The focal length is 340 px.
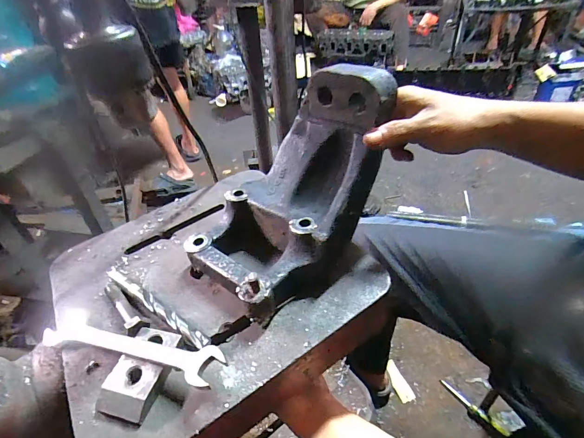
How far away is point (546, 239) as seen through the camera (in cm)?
51.4

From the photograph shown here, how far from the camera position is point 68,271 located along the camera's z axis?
0.41m

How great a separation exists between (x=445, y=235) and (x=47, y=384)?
571 mm

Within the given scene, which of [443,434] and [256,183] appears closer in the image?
[256,183]

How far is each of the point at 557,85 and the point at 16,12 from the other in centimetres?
266.4

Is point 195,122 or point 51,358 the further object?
point 195,122

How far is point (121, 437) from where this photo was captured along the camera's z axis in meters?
0.26

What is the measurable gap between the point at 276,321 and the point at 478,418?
33.73 inches

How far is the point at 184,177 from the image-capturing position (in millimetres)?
1746

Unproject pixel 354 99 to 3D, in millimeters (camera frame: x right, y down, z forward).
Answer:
(60, -113, 324)

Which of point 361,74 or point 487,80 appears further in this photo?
point 487,80

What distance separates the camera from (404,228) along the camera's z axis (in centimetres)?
60.9

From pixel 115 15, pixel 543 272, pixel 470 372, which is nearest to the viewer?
pixel 543 272

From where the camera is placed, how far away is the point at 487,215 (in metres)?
1.49

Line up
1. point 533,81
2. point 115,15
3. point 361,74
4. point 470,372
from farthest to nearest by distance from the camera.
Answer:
point 533,81 > point 115,15 > point 470,372 > point 361,74

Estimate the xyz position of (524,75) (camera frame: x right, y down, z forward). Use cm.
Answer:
(152.4, -94.0, 223.7)

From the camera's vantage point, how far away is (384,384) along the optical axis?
2.899 ft

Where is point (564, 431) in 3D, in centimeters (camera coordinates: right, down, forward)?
(27.8, 21.7, 34.8)

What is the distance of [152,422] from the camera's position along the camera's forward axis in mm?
266

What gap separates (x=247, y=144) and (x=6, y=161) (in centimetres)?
149.7

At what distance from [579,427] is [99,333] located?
0.49 meters

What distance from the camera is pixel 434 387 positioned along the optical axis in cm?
93.9

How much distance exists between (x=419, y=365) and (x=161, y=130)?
1.52m
